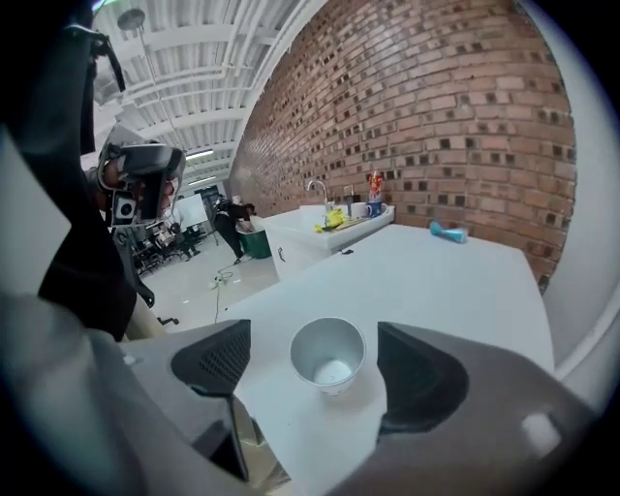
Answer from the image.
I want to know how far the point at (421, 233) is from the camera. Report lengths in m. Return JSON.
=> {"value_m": 0.53}
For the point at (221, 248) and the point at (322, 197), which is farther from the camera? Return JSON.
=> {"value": "point at (221, 248)"}
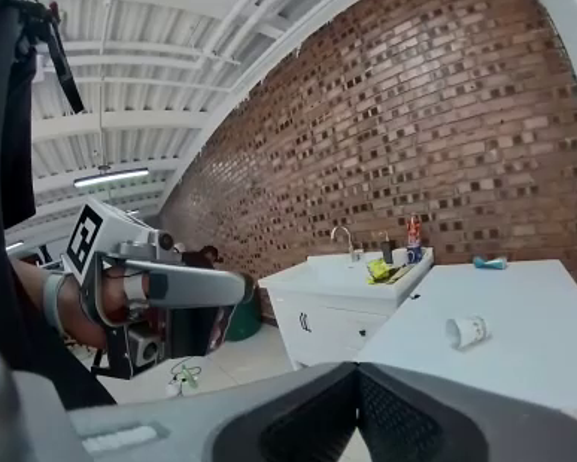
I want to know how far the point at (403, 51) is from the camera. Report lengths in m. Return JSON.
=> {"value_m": 0.96}
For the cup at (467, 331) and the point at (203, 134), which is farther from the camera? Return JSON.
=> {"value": "point at (203, 134)"}
